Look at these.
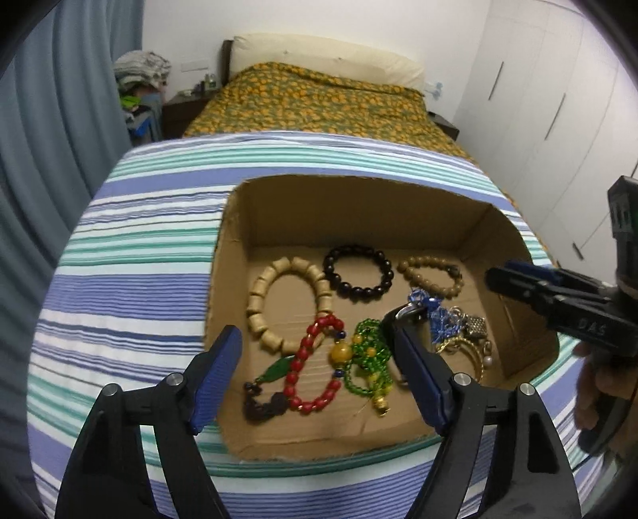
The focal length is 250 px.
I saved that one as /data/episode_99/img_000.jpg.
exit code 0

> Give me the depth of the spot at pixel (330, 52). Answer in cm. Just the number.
140
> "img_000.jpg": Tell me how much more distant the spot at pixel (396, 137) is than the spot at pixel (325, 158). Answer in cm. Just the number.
90
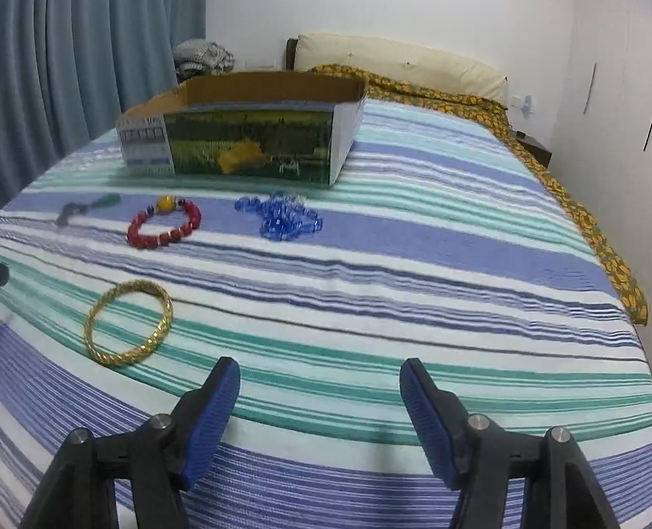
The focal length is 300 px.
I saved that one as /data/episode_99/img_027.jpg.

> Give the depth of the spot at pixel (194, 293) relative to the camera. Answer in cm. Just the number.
18
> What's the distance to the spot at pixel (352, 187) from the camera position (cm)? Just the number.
30
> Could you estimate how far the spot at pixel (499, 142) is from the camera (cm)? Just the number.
52
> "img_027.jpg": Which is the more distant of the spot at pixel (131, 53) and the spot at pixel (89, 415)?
spot at pixel (131, 53)
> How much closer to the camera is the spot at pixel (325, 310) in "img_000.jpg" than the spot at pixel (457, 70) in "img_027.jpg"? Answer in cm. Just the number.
155
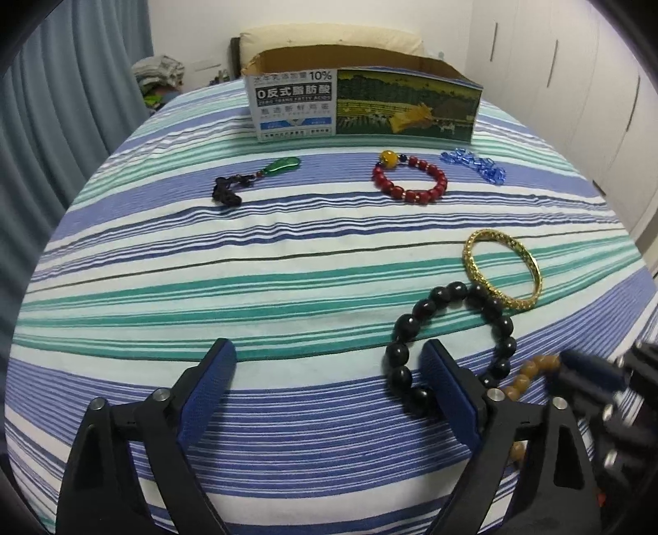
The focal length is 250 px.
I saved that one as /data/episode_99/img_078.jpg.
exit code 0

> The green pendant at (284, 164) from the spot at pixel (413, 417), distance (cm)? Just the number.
21
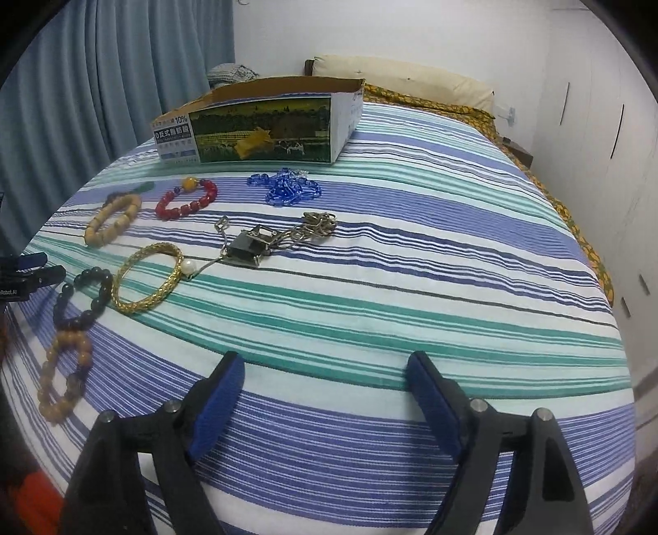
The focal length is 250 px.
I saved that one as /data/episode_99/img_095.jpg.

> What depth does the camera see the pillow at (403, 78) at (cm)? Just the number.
153
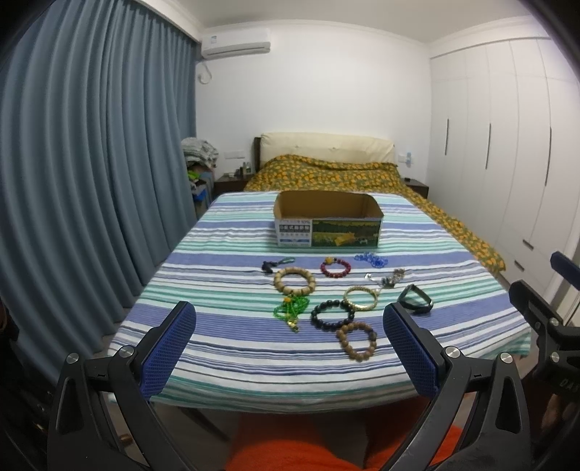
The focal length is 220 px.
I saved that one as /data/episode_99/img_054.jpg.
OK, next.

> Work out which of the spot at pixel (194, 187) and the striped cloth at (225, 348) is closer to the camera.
striped cloth at (225, 348)
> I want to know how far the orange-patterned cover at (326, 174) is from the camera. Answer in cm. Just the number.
232
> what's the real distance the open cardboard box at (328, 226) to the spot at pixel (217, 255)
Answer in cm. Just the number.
29
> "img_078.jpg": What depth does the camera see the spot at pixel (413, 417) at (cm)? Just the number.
10
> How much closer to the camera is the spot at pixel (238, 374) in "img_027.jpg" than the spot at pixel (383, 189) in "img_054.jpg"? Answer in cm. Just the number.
200
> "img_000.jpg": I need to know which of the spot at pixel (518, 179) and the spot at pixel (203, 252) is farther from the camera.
spot at pixel (518, 179)
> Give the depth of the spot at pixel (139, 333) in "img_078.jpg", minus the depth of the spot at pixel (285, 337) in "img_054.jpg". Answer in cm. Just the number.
-22
